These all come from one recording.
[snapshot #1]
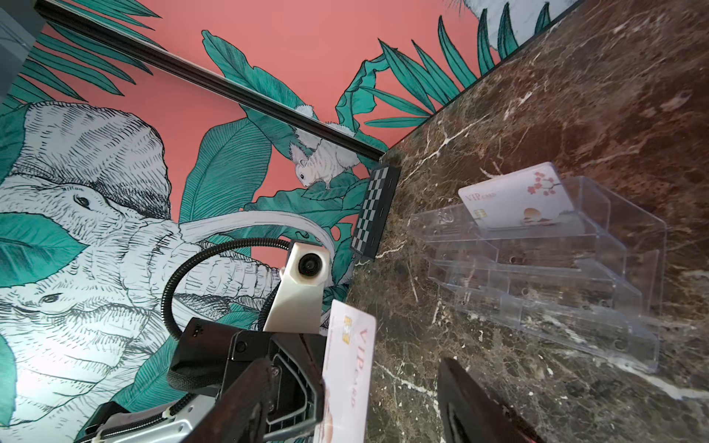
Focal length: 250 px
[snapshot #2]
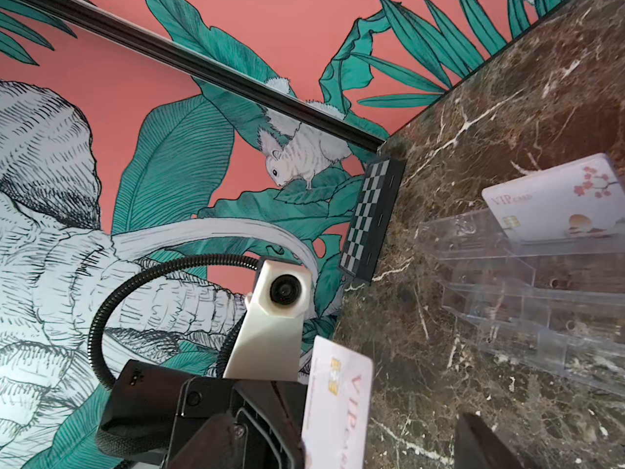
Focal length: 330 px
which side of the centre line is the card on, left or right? right
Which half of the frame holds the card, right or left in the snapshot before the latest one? right
